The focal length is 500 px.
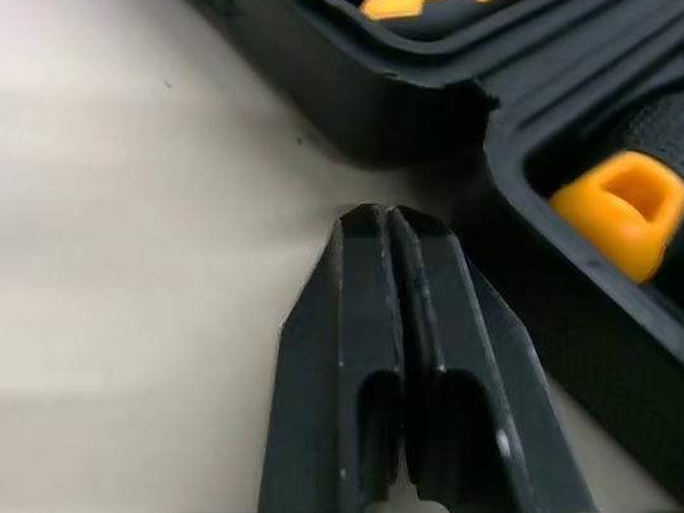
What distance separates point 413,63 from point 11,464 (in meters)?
0.086

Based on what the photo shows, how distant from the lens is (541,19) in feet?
0.306

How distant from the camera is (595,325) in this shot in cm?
6.9

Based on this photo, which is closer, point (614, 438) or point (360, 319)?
point (360, 319)

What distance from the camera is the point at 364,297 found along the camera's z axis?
0.212 ft

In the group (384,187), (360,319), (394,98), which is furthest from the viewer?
(384,187)

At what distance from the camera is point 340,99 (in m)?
0.090

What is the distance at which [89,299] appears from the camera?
0.086 metres

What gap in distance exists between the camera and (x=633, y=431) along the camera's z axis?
3.05 inches

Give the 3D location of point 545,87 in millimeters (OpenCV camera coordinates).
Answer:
(36, -30, 84)

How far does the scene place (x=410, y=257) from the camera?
7.3 centimetres

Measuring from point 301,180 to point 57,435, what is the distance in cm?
6.2

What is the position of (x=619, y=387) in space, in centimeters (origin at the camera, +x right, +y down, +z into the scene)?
(4.2, 2.0, 7.3)

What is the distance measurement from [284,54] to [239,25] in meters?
0.018

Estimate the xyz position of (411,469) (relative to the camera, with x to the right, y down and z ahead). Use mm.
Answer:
(9, 28, 66)

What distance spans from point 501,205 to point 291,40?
5.2 cm

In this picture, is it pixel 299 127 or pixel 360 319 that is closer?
pixel 360 319

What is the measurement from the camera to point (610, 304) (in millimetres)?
65

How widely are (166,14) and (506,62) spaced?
0.086 m

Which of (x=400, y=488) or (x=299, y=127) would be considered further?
(x=299, y=127)

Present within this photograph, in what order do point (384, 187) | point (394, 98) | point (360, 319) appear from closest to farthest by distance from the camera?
point (360, 319)
point (394, 98)
point (384, 187)

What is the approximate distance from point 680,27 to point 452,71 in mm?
62

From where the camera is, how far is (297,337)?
6.5 cm
